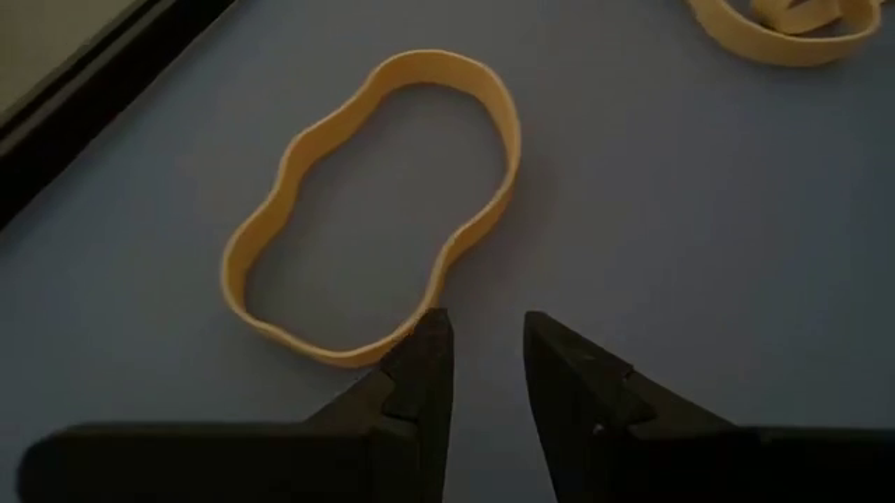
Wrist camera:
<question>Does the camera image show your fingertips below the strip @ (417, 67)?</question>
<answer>yes</answer>
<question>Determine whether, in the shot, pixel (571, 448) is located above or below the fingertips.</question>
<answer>below</answer>
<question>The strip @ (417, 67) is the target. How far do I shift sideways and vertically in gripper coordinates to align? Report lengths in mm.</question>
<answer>left: 25; up: 66</answer>
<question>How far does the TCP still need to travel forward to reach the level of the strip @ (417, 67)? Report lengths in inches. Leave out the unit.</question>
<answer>4.8</answer>
